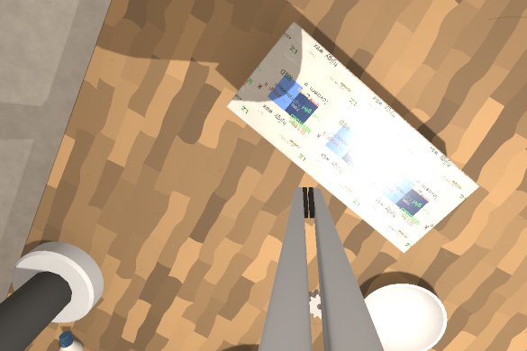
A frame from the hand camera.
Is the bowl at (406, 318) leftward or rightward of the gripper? Right.
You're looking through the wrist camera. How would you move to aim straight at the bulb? Left by 10.0 inches, down by 11.7 inches.
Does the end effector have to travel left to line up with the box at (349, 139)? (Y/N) N.
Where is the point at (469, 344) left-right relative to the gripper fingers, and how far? Right by 7.2 inches.
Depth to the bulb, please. ~14.7 inches.
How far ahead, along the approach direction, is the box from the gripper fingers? ~3.8 inches.
